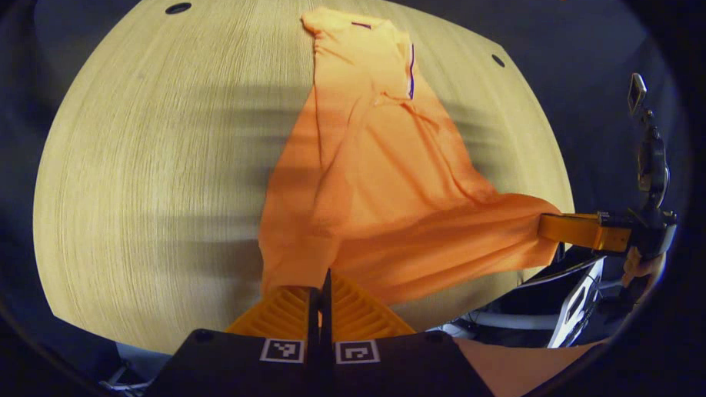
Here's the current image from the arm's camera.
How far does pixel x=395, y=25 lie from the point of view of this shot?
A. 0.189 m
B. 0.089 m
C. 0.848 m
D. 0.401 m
D
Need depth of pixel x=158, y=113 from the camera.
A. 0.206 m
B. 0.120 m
A
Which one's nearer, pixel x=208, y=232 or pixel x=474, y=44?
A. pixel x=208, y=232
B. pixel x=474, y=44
A
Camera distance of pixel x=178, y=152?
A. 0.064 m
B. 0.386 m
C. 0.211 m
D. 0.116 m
C
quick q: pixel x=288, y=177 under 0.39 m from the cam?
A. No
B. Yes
B
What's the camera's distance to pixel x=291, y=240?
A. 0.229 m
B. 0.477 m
A
